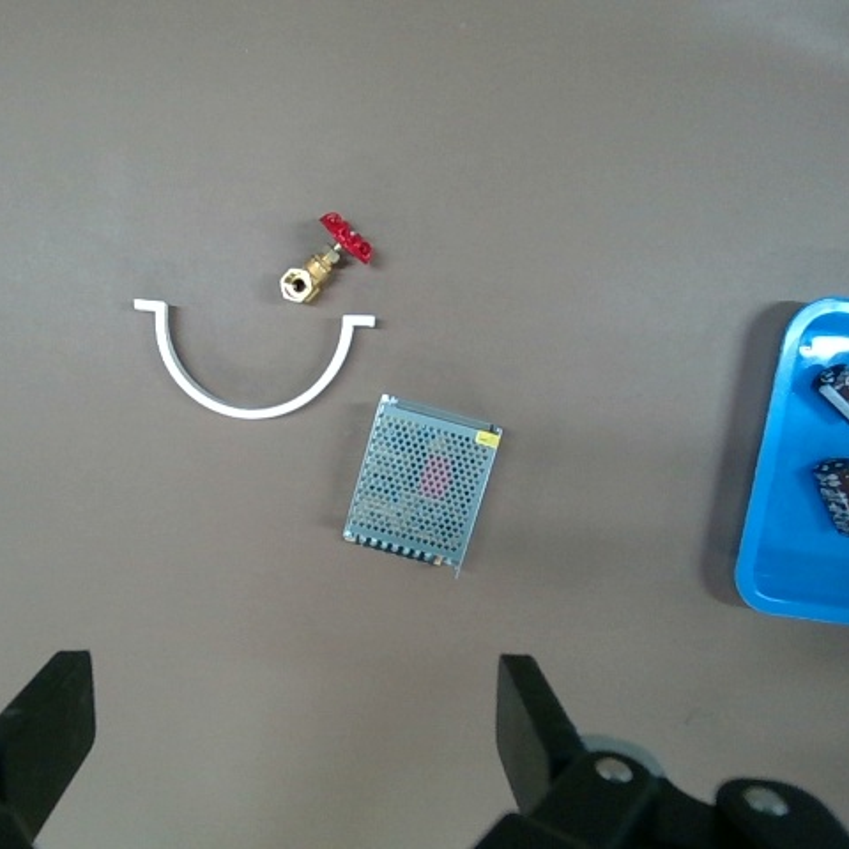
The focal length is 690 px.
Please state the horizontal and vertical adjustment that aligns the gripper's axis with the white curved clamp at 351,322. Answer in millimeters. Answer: right by 20mm / up by 116mm
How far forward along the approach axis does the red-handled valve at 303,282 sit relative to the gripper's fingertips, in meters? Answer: 0.418m
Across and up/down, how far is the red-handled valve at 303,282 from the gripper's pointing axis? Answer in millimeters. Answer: left by 19mm / up by 150mm
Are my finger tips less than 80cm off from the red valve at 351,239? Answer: yes
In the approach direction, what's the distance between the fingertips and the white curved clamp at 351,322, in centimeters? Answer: 40.5cm
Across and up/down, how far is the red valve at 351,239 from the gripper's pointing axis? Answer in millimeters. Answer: right by 20mm / up by 178mm
